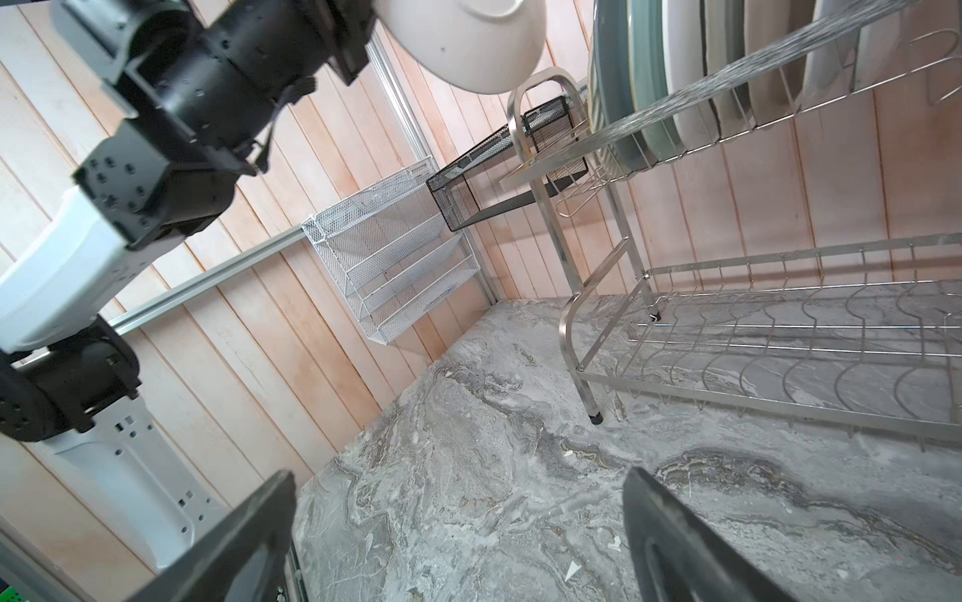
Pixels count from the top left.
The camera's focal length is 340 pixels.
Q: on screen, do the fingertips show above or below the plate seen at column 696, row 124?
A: below
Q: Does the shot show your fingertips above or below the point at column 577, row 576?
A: above
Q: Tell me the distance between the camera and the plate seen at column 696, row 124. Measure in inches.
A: ~10.4 inches
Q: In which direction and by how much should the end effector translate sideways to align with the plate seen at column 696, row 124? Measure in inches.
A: 7.2 inches right
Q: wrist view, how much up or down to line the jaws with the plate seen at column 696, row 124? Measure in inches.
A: 3.3 inches up
